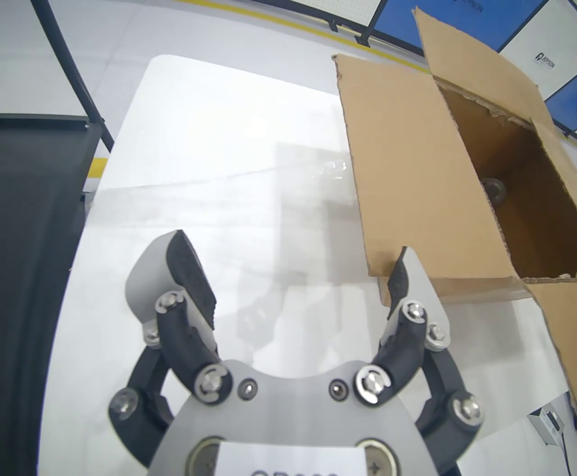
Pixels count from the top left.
Not the pixel distance, the real one: how far is the box @ 419,180 from the spot at 340,244?
Answer:
About 156 millimetres, straight-line.
How much deeper does the spot at 340,244 sit in the image than the box @ 419,180?
Answer:
by 145 millimetres
Checking: how far is the spot at 356,89 from the spot at 332,183?
Answer:
Around 156 millimetres.
Quick one: the spot at 126,52 or the spot at 356,89, which is farther out from the camera?
Answer:
The spot at 126,52 is further.
Looking at this photo, what's the depth of the spot at 319,30?
Answer:
The depth is 1751 millimetres.
What distance separates the spot at 332,183 from the camera?
Answer:
338 millimetres or so.
The spot at 448,437 is how far from the spot at 319,30?
Answer:
Approximately 2512 millimetres.
